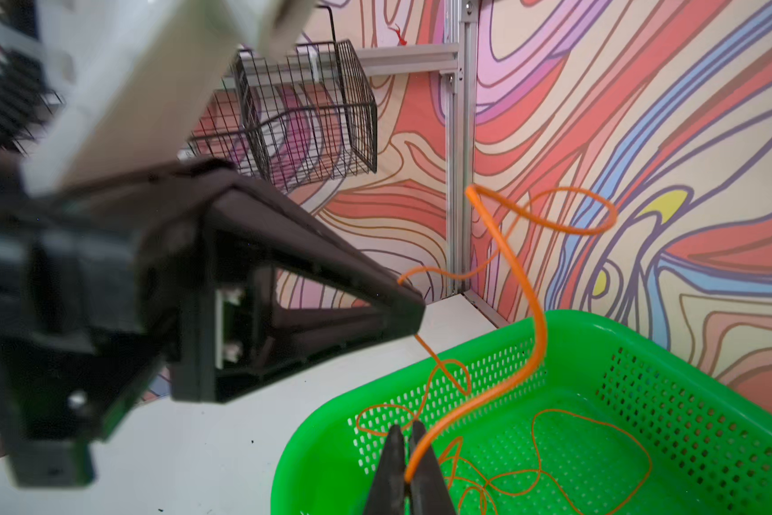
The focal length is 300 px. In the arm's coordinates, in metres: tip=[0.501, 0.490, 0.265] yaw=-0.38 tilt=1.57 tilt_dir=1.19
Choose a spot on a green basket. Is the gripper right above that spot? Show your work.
Green basket: at (742, 475)
Where the gripper would land: below the picture
Gap right in the picture: about 0.271 m
Gap up in the picture: about 0.080 m
Picture right, in the arm's axes = (cos(yaw), sin(yaw)) = (cos(-0.38), sin(-0.38)) = (0.929, -0.371)
Picture up, in the arm's axes = (-sin(yaw), cos(yaw)) = (0.371, 0.929)
Move = gap right * picture right + gap up * picture up = 0.271 * (0.929, -0.371) + 0.080 * (0.371, 0.929) = (0.281, -0.026) m
Goal = tip + move = (0.501, 0.490) + (0.281, -0.026) = (0.782, 0.464) m
Length of the move = sqrt(0.281^2 + (-0.026)^2) = 0.282 m
Lined up (within 0.02 m)? 0.282 >= 0.02, so no
